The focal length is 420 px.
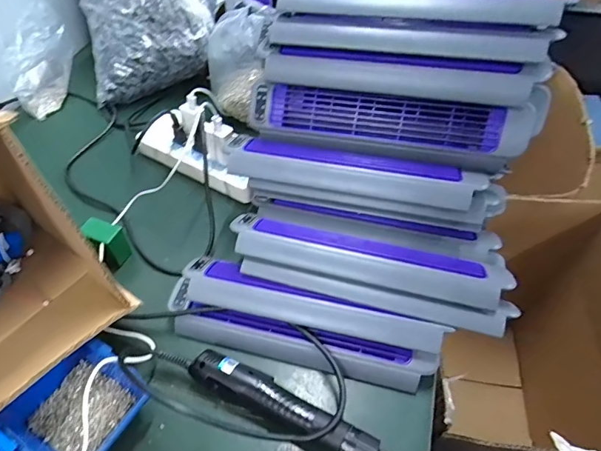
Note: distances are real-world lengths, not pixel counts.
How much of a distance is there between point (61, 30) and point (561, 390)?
1.327 meters

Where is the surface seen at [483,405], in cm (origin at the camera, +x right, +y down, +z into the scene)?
(52.4, 52.5, 125.9)

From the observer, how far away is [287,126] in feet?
1.713

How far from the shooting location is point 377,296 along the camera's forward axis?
45.9 centimetres

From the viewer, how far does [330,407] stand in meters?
0.424

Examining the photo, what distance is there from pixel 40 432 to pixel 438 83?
55.3 cm

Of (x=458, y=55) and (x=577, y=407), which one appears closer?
(x=458, y=55)

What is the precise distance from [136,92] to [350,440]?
69.8 cm

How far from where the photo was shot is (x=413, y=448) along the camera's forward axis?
414mm

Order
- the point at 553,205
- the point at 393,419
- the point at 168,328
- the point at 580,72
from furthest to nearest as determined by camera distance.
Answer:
the point at 580,72 → the point at 553,205 → the point at 168,328 → the point at 393,419

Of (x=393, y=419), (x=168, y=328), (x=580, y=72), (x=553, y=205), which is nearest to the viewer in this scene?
(x=393, y=419)

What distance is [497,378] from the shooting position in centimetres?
124.1

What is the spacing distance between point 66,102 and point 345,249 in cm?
66.9

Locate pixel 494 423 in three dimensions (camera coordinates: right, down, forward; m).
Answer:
(0.552, 0.577, 1.255)

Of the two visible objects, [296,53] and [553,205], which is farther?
[553,205]

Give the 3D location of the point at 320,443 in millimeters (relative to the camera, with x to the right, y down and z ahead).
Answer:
(18, 205, 386)

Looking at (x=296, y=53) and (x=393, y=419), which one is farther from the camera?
(x=296, y=53)

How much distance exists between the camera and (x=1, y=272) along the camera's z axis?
0.475 metres

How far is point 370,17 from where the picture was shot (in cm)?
47.6

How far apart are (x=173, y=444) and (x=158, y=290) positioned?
0.184 meters

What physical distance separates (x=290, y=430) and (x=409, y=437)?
0.398 feet

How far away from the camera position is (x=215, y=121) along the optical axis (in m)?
0.604

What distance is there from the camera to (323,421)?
1.301 ft
